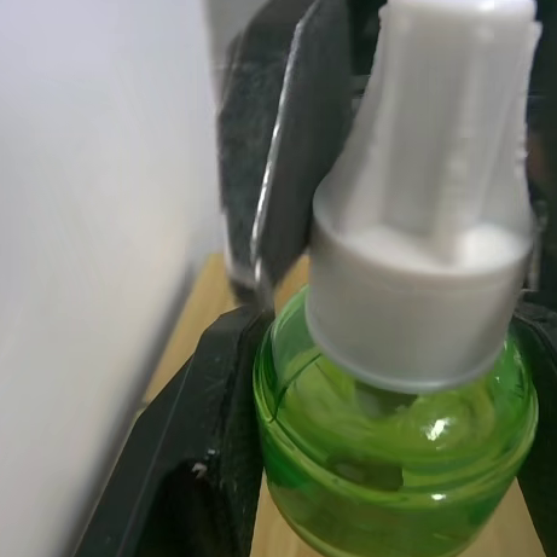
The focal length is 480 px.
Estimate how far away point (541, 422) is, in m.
0.069
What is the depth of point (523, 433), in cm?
6.6
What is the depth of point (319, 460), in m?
0.063
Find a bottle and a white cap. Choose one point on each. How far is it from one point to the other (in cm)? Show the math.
Bottle: at (396, 406), depth ~ 6.1 cm
White cap: at (421, 243), depth ~ 5.3 cm
Gap in the image plane ~ 2.1 cm
Depth gap = 6.1 - 5.3 = 0.8 cm
Distance = sqrt(gap in the image plane**2 + depth gap**2) = sqrt(2.1**2 + 0.8**2) = 2.2 cm
